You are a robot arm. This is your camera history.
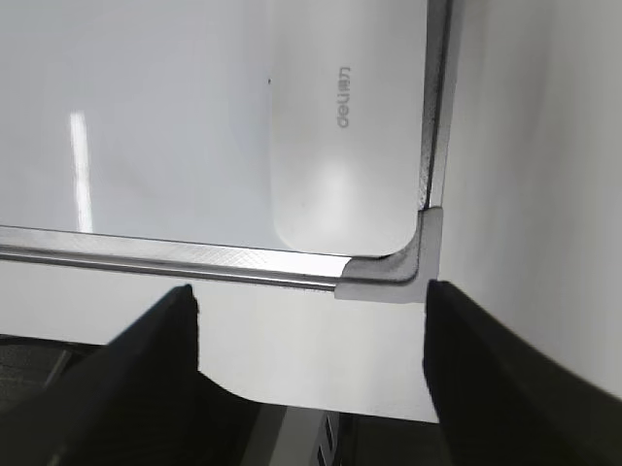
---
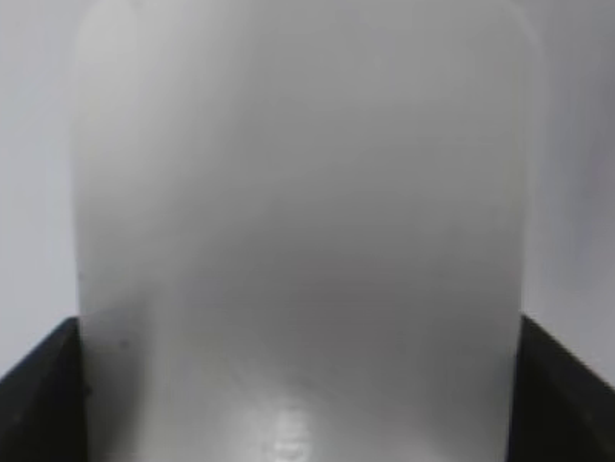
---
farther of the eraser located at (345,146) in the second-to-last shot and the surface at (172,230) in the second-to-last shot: surface at (172,230) in the second-to-last shot
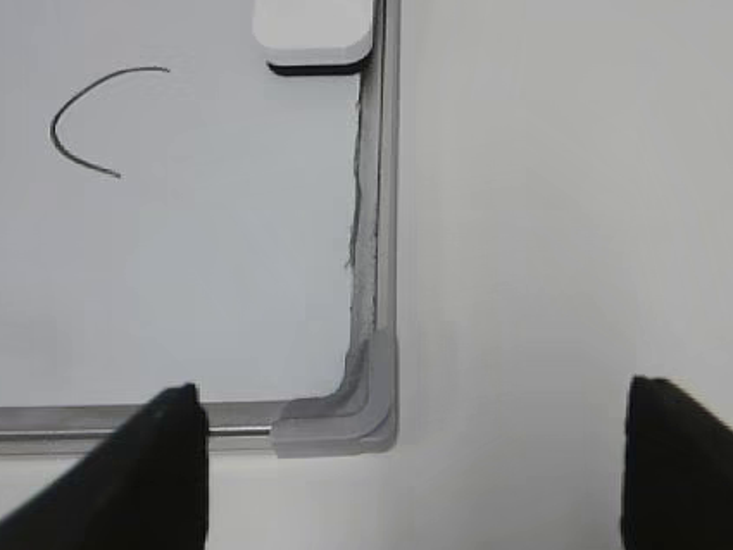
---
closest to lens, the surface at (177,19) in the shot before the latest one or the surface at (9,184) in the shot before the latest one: surface at (177,19) in the shot before the latest one
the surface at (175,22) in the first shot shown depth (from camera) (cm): 22
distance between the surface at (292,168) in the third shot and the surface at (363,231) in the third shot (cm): 5
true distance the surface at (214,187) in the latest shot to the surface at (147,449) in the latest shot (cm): 32
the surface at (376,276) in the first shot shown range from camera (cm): 23
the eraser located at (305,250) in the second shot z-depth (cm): 10
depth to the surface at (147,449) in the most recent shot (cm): 10
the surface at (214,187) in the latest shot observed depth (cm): 41
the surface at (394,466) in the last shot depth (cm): 34
